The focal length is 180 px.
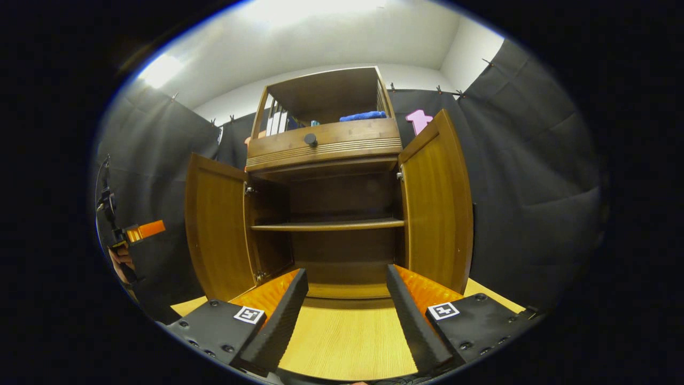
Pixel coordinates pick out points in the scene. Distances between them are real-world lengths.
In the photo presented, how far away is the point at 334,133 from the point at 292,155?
166 mm

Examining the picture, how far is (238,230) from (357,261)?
2.031ft

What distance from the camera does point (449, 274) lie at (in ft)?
0.72

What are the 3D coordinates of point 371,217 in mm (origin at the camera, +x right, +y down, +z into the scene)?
(140, 120, 843)

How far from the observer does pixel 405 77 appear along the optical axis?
1.04 metres

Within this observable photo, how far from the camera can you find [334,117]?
3.090ft

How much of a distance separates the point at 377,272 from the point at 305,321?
0.41m

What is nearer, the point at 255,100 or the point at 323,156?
the point at 323,156

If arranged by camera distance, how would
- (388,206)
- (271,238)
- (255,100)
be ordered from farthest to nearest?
(255,100), (388,206), (271,238)

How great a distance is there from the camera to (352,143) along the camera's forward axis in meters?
0.52

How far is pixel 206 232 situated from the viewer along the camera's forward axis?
1.118ft

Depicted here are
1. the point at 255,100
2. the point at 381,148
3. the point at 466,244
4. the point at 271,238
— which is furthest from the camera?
the point at 255,100

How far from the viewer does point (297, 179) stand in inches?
30.40

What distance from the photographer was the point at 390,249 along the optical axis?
82.5cm

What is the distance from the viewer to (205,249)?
1.058 ft

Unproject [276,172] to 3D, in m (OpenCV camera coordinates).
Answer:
(-0.246, -0.099, 0.590)

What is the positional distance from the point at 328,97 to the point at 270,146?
54.5 cm

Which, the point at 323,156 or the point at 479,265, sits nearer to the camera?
the point at 323,156

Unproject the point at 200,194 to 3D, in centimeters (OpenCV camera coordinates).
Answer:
(-37.3, -0.5, 33.2)

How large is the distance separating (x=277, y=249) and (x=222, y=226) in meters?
0.36

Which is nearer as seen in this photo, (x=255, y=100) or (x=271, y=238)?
(x=271, y=238)

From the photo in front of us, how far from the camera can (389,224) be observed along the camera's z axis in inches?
19.64

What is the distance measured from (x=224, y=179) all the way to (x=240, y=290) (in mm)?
408
